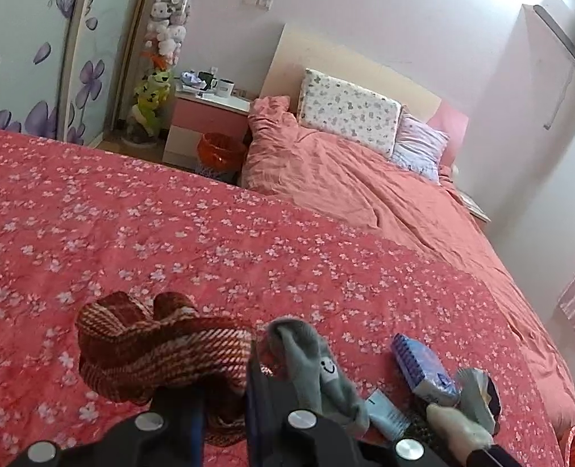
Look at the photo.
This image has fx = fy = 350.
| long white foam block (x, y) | not found |
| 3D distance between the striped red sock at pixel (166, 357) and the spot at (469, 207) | 2.675 m |
